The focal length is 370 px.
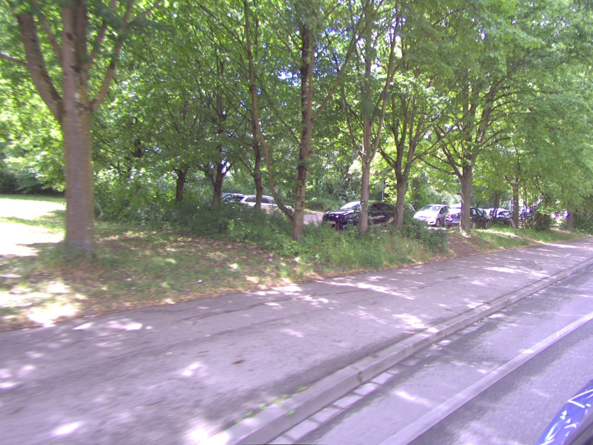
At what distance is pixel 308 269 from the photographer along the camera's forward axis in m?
7.88

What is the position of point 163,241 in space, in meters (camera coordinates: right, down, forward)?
(-3.36, 0.45, 9.15)

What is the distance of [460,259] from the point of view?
37.3ft

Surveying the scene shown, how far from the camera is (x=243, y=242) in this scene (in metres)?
9.58

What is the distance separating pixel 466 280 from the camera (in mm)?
8064

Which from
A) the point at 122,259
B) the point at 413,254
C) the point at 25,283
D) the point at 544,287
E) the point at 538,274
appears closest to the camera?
the point at 25,283

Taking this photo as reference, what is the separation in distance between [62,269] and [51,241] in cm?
46

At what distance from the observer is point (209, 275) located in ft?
21.7

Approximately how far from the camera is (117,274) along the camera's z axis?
590 centimetres

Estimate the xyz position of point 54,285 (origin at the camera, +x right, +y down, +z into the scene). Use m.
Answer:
(-3.41, 0.85, 5.07)

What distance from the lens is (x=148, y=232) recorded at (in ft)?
35.4

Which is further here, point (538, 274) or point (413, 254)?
point (413, 254)

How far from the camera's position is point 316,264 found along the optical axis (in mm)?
8431

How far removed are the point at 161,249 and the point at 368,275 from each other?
15.2 feet

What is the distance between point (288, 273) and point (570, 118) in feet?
34.3

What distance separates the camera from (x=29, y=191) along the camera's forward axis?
29.5 meters

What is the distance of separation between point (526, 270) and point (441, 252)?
2.58 metres

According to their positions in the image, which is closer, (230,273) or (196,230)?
(230,273)

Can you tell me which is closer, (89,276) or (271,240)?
(89,276)

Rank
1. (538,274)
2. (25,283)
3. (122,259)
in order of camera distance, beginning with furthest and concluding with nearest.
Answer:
(538,274) → (122,259) → (25,283)

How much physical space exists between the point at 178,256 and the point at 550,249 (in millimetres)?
16265

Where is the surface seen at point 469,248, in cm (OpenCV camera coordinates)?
(649, 94, 1406)

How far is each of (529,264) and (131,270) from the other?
11.1m
